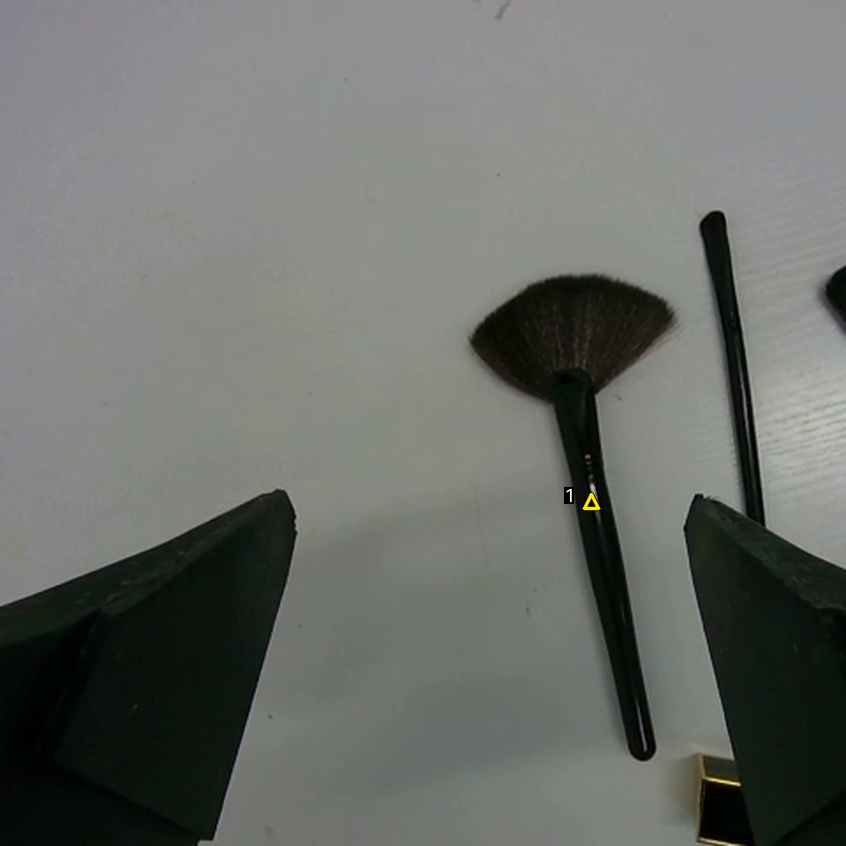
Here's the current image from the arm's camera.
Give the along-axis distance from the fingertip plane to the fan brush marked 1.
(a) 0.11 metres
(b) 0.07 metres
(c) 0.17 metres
b
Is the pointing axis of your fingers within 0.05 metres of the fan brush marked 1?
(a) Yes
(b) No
b
